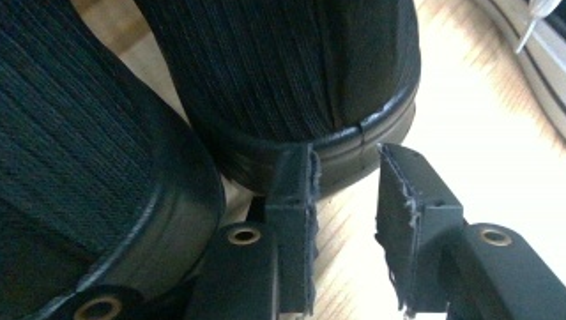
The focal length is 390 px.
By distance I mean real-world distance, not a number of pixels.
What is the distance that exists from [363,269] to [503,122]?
0.273 feet

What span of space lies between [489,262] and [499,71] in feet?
0.41

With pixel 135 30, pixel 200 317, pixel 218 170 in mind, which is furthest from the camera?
pixel 135 30

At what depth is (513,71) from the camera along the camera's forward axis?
15.8 centimetres

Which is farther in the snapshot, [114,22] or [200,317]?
[114,22]

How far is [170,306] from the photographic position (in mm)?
64

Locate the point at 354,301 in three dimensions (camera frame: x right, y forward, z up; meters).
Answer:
(0.025, 0.130, -0.049)

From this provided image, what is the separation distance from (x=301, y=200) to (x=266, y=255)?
0.01m

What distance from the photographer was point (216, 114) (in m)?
0.12

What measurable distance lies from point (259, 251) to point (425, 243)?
33 mm

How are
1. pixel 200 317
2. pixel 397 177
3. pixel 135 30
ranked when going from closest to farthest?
pixel 200 317, pixel 397 177, pixel 135 30

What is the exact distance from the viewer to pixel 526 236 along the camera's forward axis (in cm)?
13.3

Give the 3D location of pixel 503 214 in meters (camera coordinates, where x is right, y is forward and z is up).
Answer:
(0.082, 0.136, -0.020)

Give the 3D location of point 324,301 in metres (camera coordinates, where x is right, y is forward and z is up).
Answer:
(0.014, 0.131, -0.049)

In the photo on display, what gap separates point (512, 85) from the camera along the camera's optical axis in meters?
0.16

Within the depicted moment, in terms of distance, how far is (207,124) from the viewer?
0.410 feet

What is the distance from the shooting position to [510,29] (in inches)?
6.16

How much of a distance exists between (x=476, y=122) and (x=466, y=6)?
61 millimetres

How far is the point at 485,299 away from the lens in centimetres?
5.9

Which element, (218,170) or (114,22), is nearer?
(218,170)

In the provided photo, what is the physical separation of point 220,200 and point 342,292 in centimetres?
5.4

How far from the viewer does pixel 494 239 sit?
70mm

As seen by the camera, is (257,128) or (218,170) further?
(218,170)
